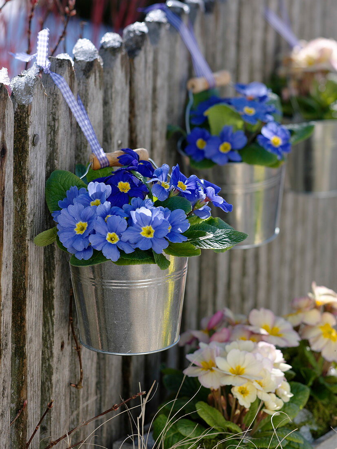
The physical width of the blue flower with yellow center at 76,227 comes out to 5.2 cm.
Between the blue flower with yellow center at 76,227 and the bare twig at 77,345, the lens is nearest to the blue flower with yellow center.
The physical width of the blue checked ribbon at 67,95 comes out to 1.1 cm.
